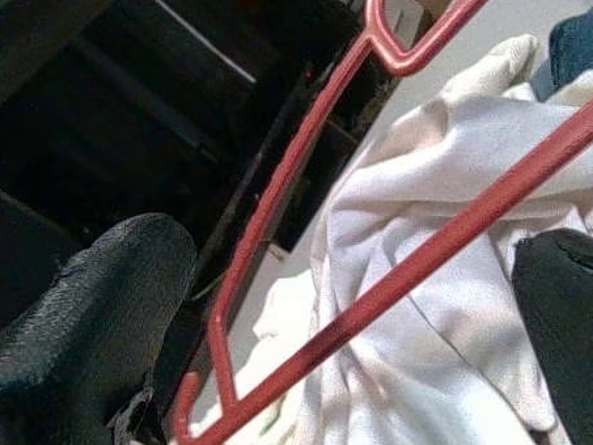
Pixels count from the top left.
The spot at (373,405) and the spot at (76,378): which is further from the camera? The spot at (373,405).
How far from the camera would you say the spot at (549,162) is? 10.8 cm.
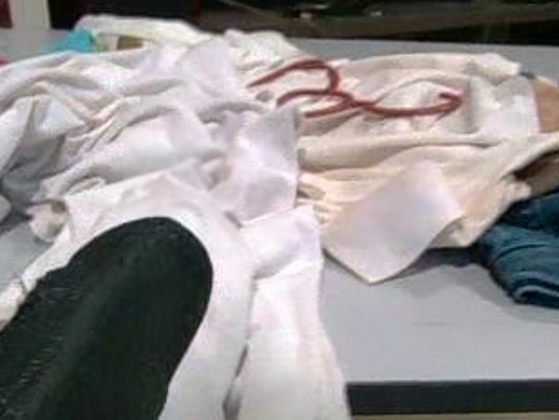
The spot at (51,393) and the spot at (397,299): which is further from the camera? The spot at (397,299).
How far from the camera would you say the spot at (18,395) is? 6.5 cm.
